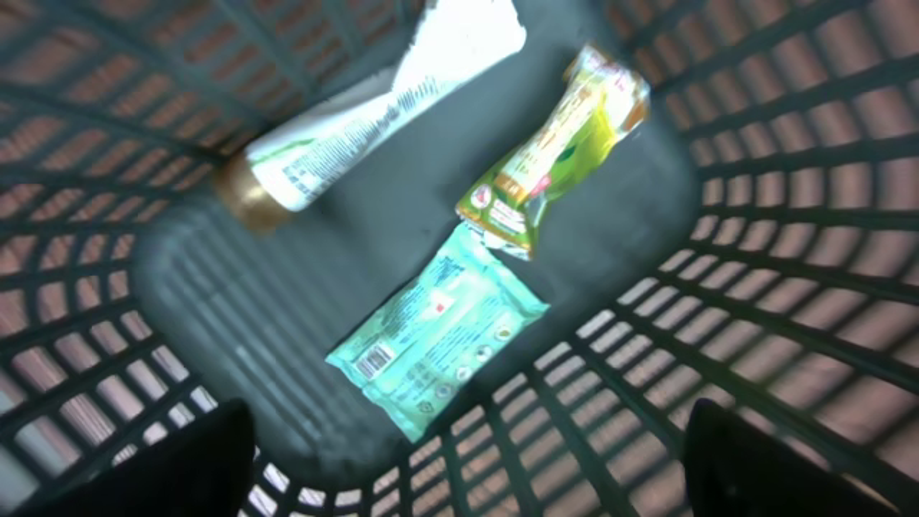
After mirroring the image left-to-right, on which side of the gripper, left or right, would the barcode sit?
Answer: right
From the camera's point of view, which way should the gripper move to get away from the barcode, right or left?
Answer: right
